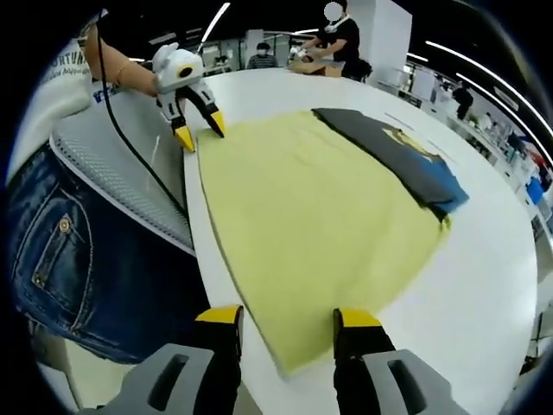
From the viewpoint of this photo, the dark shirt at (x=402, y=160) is 242 mm away.
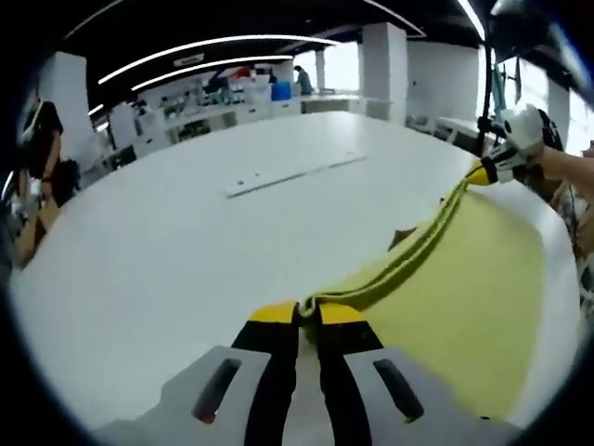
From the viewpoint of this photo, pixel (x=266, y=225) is 215 mm away.
